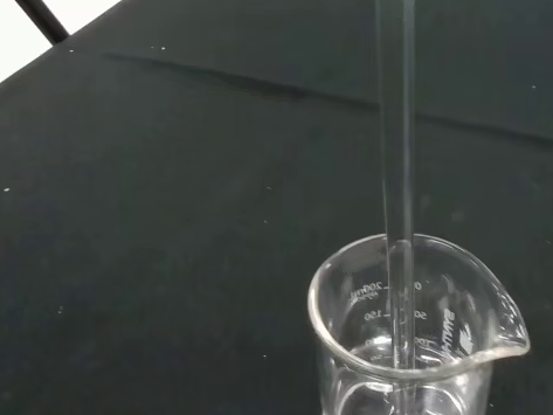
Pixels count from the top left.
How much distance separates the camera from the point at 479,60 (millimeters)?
552 mm.
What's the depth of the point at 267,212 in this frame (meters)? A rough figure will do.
0.44 m.
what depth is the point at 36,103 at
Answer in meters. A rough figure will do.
0.56 m.
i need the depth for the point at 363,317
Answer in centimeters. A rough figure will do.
30 cm.
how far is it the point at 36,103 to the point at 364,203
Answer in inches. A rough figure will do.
11 in.
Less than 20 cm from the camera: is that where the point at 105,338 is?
No.
